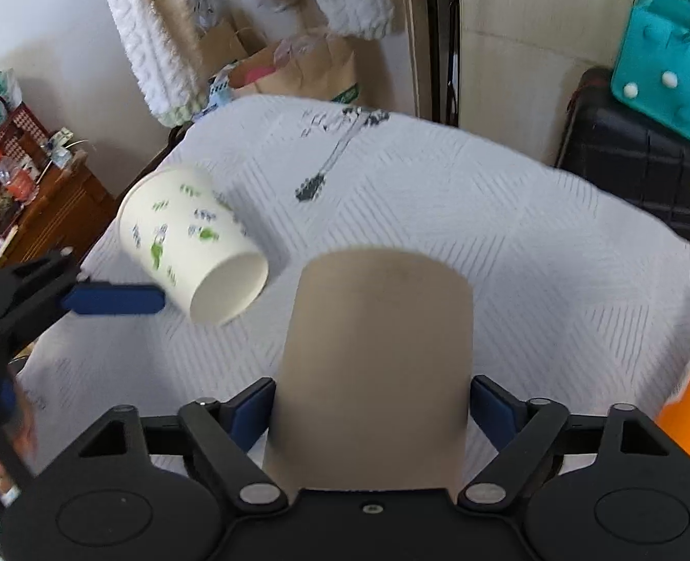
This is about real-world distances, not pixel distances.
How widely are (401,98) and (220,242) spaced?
1.058 meters

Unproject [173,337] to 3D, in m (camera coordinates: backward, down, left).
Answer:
(-0.215, 0.034, 0.106)

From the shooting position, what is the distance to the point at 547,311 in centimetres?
18.1

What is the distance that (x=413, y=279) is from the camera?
12.3cm

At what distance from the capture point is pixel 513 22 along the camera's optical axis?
588 millimetres

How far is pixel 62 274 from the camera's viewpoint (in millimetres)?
161

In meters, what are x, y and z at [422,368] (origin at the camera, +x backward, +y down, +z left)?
(-0.108, 0.026, -0.022)

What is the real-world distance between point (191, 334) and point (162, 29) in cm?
69.0

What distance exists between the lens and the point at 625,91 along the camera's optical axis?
0.440 metres

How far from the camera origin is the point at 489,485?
0.055 metres

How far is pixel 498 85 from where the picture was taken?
74.1 centimetres

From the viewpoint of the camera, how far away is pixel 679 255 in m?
0.178

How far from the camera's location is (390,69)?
99.2cm

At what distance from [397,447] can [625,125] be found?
650mm

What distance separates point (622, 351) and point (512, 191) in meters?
0.118

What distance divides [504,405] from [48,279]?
0.719 ft

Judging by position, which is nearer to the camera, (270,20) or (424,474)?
(424,474)

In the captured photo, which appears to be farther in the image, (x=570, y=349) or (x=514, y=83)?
(x=514, y=83)

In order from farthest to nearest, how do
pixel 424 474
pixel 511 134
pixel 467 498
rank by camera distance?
pixel 511 134
pixel 424 474
pixel 467 498

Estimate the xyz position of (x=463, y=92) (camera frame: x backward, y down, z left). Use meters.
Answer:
(-0.811, -0.458, -0.277)

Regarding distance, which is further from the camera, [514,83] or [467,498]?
[514,83]

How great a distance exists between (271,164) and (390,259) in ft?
0.576

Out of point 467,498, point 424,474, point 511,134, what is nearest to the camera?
point 467,498
